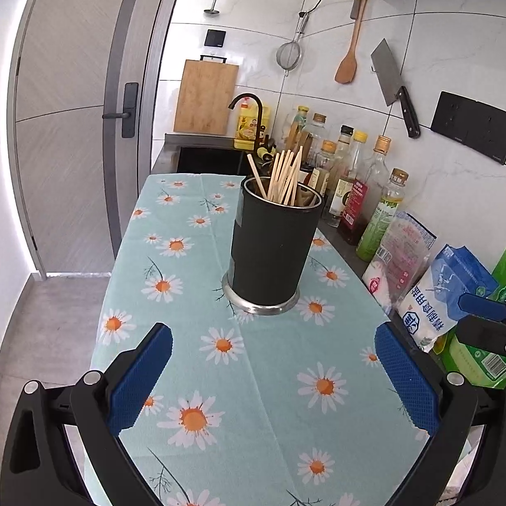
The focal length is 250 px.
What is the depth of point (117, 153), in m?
1.01
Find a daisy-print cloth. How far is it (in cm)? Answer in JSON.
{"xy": [264, 414], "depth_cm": 22.9}
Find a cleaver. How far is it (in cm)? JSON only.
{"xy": [384, 65], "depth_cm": 44.4}
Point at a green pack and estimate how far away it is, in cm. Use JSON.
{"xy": [471, 362], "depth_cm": 26.9}
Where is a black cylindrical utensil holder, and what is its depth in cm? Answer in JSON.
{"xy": [273, 236], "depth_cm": 28.8}
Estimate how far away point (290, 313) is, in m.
0.36
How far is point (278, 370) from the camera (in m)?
0.28
